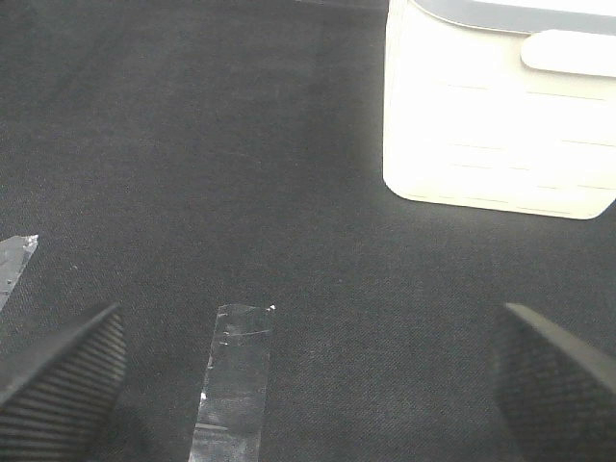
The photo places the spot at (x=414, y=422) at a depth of 33 cm.
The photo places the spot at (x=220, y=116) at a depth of 52 cm.
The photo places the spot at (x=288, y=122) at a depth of 52 cm.
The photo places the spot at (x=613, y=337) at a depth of 38 cm.
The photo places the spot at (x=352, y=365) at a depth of 36 cm.
